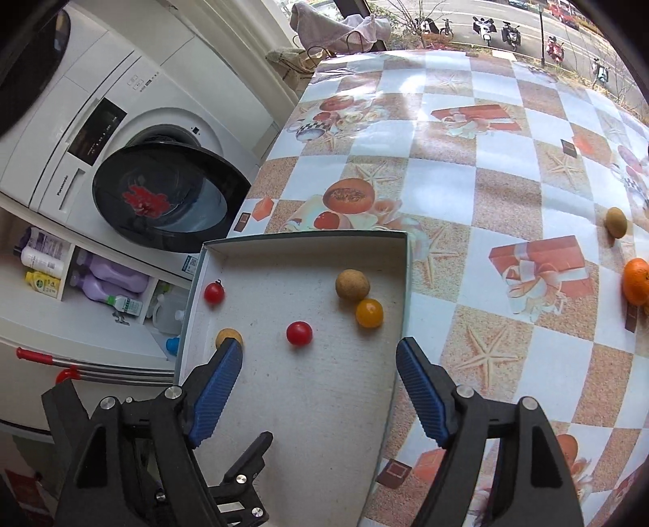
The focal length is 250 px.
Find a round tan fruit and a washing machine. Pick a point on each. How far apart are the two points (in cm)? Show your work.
Round tan fruit: at (352, 284), depth ~ 17.5 cm
Washing machine: at (120, 158), depth ~ 34.9 cm
Offset across the image ~ 50.1 cm
Depth offset = 34.9 - 17.5 = 17.4 cm
Straight-line distance = sqrt(offset across the image**2 + depth offset**2) = sqrt(50.1**2 + 17.4**2) = 53.0 cm
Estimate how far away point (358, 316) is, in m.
0.172
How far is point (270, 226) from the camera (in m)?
0.261
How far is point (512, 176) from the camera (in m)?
0.158
